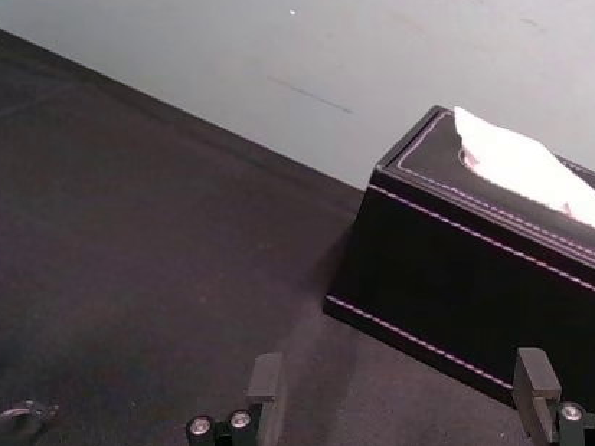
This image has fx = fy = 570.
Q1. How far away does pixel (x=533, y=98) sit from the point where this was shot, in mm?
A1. roughly 587 millimetres

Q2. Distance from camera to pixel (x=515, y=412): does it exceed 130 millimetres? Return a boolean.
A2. true

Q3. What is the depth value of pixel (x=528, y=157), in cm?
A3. roughly 28.8 centimetres

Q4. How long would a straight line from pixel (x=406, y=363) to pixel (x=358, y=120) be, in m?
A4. roughly 0.439 metres

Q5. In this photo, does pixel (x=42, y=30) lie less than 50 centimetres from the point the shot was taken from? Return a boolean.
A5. false

